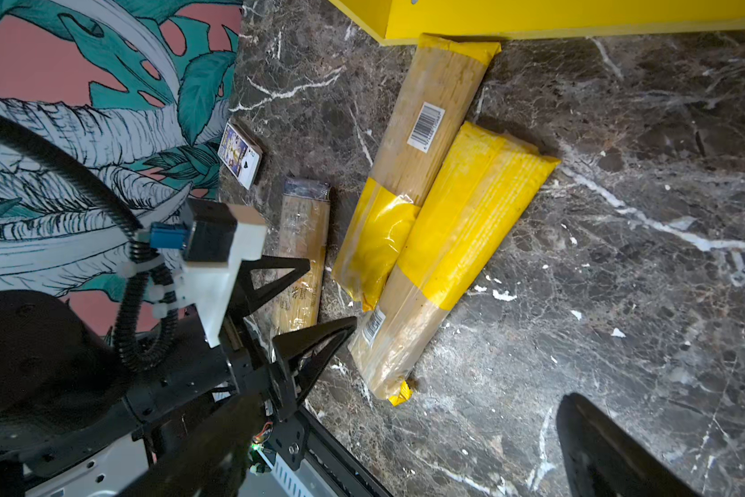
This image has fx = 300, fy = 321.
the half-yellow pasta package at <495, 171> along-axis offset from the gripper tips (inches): 7.1
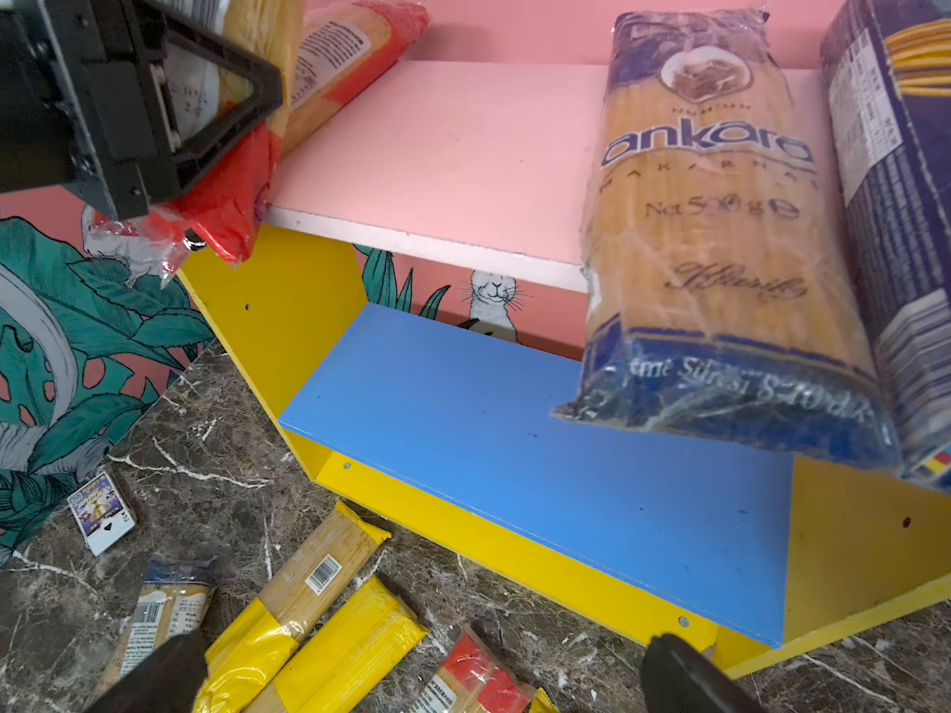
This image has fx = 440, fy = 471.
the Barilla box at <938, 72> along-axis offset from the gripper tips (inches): 4.9
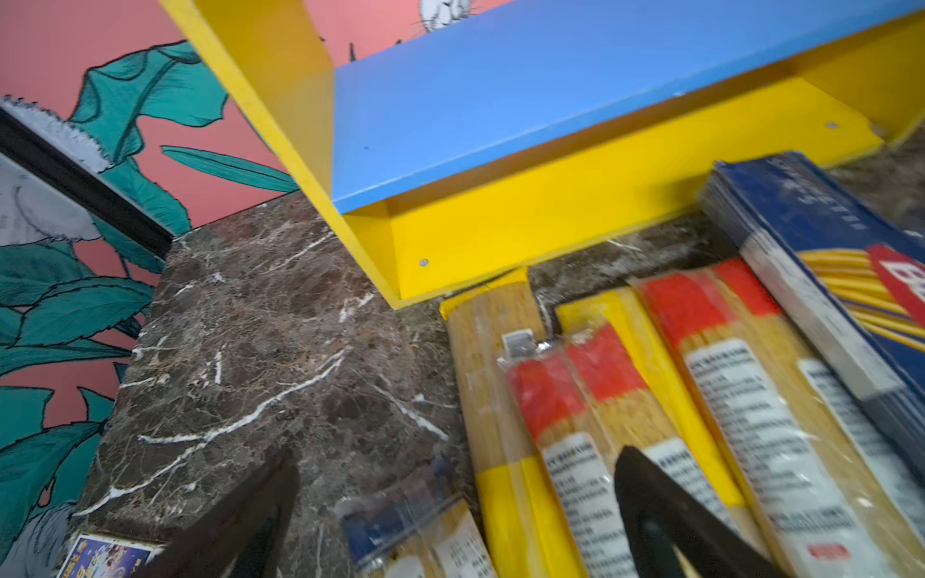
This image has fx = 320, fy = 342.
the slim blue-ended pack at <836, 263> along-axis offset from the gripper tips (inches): 4.0
